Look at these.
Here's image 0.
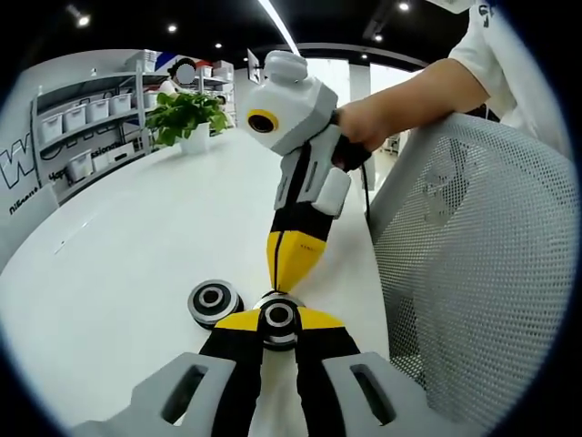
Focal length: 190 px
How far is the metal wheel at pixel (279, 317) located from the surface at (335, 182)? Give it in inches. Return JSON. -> {"estimate_in": 4.0}
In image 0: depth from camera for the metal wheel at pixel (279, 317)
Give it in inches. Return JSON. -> {"estimate_in": 4.8}
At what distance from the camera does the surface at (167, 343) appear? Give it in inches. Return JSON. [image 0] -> {"estimate_in": 4.2}
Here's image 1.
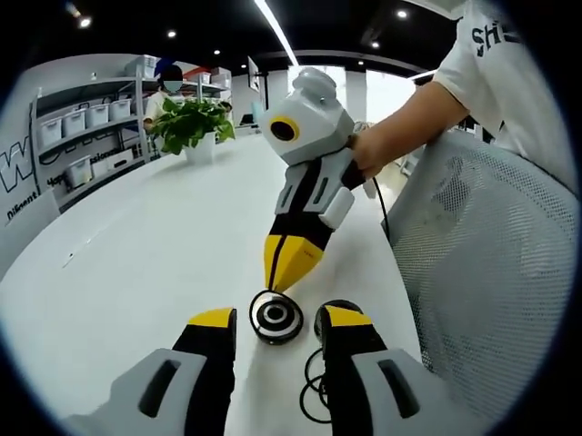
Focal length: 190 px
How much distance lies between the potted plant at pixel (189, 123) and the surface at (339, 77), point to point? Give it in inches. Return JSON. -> {"estimate_in": 222.5}
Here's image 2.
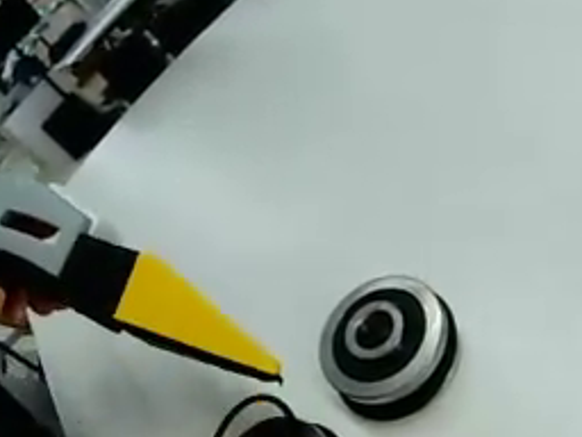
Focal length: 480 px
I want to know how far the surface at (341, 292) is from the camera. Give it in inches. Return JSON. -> {"estimate_in": 7.3}
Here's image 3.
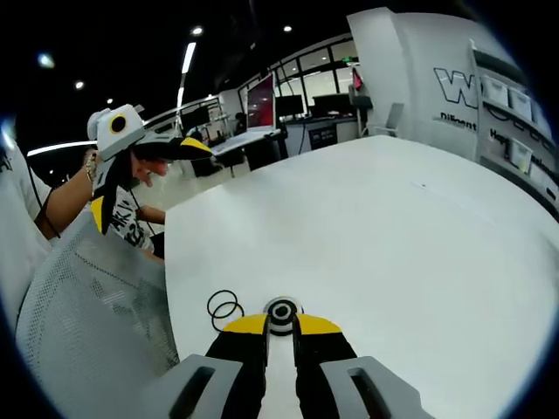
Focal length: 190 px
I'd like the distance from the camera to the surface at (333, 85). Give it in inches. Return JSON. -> {"estimate_in": 100.1}
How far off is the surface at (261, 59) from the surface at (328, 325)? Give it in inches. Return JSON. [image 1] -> {"estimate_in": 237.6}
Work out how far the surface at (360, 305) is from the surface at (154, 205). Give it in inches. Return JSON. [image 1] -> {"estimate_in": 18.3}
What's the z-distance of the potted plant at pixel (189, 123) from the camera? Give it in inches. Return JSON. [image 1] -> {"estimate_in": 24.0}
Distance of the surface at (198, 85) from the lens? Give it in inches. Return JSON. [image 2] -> {"estimate_in": 18.2}
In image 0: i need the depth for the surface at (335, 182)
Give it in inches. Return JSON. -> {"estimate_in": 5.1}
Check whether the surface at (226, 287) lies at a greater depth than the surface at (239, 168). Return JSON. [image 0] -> {"estimate": false}
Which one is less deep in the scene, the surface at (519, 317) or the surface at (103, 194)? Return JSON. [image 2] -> {"estimate": "surface at (519, 317)"}
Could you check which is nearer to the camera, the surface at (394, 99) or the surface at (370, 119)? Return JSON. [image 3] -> {"estimate": "surface at (394, 99)"}
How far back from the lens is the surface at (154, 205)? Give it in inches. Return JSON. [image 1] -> {"estimate_in": 15.1}
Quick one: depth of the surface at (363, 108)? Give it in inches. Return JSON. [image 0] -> {"estimate_in": 6.5}
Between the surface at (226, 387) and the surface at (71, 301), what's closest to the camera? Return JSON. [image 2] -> {"estimate": "surface at (71, 301)"}
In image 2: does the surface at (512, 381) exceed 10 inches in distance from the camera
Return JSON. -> {"estimate": false}
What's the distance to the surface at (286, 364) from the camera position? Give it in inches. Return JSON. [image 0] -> {"estimate_in": 4.1}
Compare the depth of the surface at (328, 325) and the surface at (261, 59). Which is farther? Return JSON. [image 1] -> {"estimate": "surface at (261, 59)"}
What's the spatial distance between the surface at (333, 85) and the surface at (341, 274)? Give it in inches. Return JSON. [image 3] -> {"estimate_in": 138.0}
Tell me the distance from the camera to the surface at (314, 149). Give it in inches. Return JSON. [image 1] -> {"estimate_in": 6.5}
